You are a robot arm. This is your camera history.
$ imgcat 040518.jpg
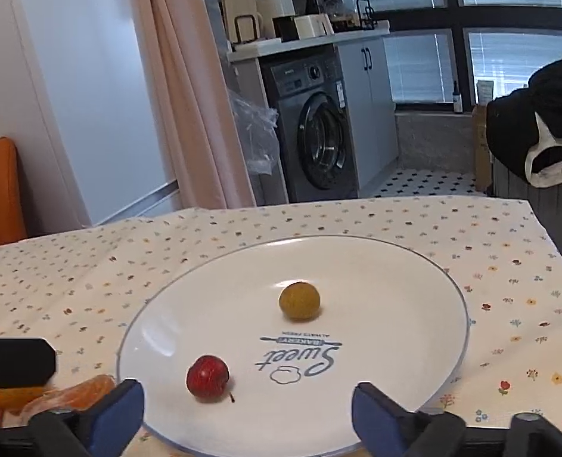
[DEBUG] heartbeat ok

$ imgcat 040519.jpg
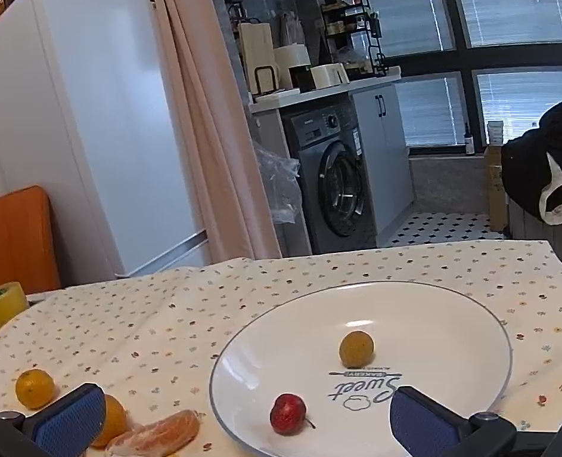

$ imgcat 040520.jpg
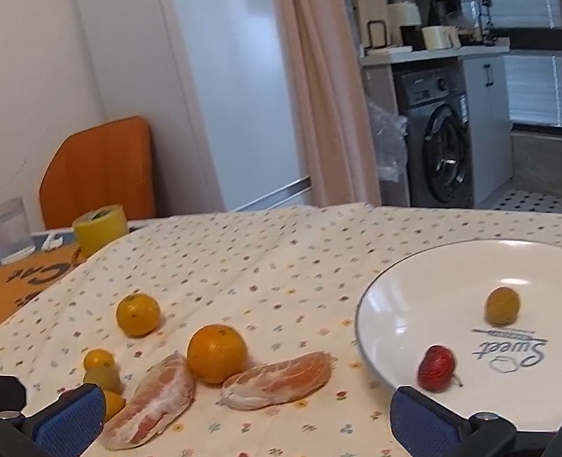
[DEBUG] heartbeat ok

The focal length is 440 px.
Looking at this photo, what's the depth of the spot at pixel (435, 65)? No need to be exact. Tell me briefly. The depth is 175 cm.
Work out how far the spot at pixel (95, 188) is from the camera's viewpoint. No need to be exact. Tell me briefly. 124 cm or so.
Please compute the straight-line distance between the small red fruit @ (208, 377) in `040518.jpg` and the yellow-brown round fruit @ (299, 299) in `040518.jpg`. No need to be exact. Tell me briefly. Approximately 9 cm.
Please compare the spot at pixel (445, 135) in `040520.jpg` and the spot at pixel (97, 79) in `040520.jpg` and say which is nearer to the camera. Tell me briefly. The spot at pixel (97, 79) in `040520.jpg` is nearer.
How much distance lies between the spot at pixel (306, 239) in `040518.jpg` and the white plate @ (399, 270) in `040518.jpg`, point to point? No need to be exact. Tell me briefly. About 8 cm.
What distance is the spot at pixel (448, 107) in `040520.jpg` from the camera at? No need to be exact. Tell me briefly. Looks like 185 cm.
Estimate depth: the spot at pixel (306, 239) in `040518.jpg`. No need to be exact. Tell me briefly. Roughly 34 cm.
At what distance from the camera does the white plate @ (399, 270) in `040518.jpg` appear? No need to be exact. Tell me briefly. Roughly 30 cm from the viewpoint.
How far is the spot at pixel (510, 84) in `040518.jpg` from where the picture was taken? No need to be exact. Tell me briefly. 232 cm.
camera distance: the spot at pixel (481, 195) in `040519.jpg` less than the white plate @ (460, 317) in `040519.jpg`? No
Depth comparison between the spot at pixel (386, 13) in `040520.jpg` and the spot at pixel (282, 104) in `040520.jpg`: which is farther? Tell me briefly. The spot at pixel (386, 13) in `040520.jpg` sits farther back.
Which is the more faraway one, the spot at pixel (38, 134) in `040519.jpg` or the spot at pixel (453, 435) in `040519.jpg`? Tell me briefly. The spot at pixel (38, 134) in `040519.jpg` is further.
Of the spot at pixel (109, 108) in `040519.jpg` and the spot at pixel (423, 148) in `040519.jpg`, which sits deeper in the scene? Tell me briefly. Looks like the spot at pixel (423, 148) in `040519.jpg`.
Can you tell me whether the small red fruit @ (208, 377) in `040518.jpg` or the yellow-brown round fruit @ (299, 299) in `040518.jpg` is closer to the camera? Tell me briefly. The small red fruit sits closer.
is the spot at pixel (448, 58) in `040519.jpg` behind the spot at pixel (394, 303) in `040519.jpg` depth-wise Yes
